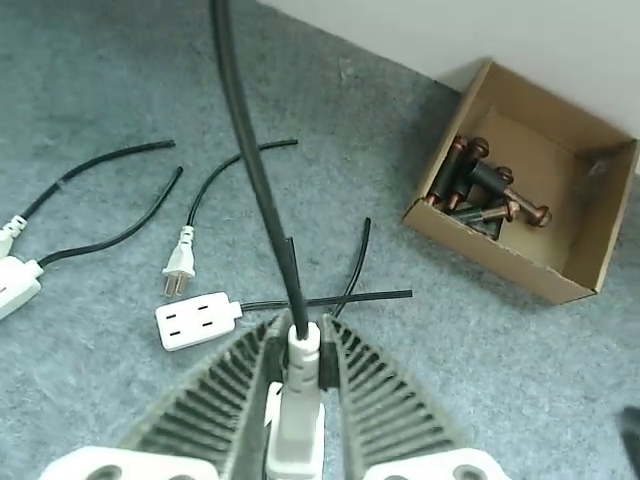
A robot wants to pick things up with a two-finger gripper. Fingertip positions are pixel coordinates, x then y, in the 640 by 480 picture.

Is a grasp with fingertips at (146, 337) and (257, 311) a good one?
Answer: Yes

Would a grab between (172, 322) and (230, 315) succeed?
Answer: No

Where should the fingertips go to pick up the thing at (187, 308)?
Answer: [[195, 287], [212, 356]]

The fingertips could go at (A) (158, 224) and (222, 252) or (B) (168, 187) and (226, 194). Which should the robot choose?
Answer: A

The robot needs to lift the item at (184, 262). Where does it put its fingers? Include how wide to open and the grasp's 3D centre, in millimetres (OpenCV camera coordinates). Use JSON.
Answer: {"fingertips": [[171, 221], [211, 234]], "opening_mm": 31, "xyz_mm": [-107, -10, 346]}

